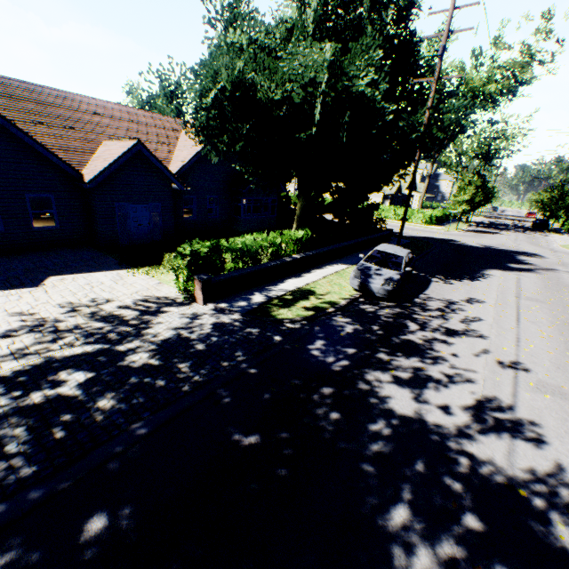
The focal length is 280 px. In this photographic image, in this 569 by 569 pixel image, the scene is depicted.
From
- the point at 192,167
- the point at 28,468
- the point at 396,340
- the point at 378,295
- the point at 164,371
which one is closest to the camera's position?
the point at 28,468

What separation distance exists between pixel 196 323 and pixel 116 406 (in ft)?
10.9

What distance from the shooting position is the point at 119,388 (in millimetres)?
5598

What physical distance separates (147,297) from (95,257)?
5705 mm

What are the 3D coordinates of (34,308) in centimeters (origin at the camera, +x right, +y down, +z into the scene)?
(-734, 72, 834)

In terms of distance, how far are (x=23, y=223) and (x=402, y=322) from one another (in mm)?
16717

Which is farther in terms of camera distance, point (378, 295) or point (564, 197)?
point (564, 197)

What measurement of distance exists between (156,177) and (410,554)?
17.9 metres

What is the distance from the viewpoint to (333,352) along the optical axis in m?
7.51

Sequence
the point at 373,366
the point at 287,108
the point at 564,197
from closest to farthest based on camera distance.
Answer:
the point at 373,366 → the point at 287,108 → the point at 564,197

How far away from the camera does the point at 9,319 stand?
7695mm

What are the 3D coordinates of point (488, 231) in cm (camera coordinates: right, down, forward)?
(2633, -683, 3672)

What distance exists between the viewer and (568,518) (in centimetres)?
406

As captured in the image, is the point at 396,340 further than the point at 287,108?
No

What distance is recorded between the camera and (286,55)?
11695mm

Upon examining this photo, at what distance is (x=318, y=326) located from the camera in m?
8.76

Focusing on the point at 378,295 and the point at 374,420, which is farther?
the point at 378,295

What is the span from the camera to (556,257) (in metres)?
23.4

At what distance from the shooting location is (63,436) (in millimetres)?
4535

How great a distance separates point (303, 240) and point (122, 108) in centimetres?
1586

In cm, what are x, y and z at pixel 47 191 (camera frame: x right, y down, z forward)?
(-1109, -435, 1332)

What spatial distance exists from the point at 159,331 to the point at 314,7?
15071 mm

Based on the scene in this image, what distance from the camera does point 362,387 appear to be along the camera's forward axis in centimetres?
632
